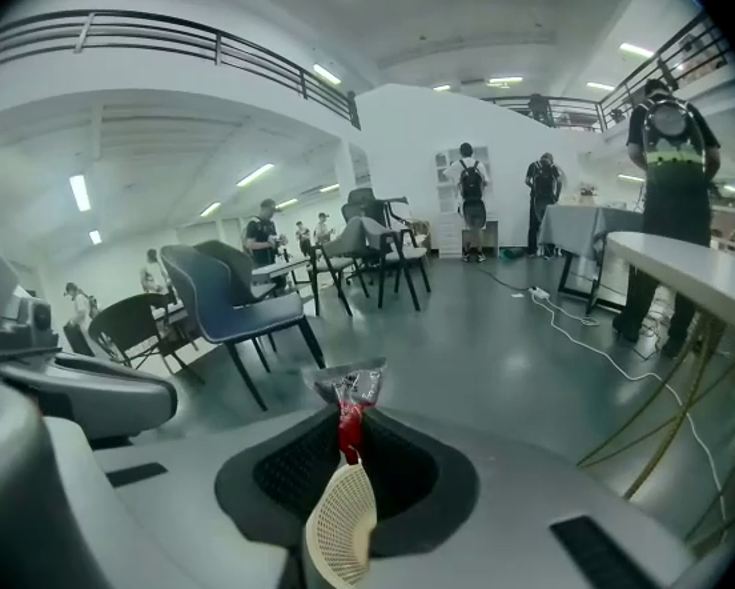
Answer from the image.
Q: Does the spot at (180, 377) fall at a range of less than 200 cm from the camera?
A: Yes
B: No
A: A
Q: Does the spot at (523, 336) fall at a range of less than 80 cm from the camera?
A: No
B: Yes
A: A
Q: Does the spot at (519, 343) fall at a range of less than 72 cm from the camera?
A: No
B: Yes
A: A
